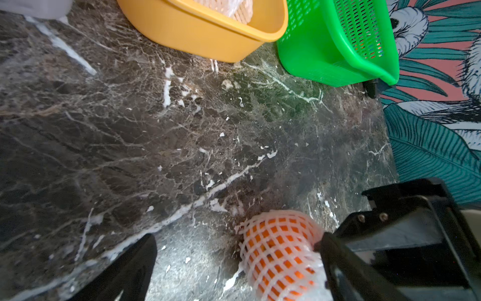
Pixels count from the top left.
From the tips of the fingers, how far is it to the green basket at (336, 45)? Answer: approx. 20.3 cm
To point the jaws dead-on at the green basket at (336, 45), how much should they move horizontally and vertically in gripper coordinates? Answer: right: 10.7 cm, up: 9.6 cm
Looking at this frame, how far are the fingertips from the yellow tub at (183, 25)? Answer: approx. 14.6 cm
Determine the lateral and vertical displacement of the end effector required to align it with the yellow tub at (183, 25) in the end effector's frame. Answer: left: 4.1 cm, up: 10.6 cm
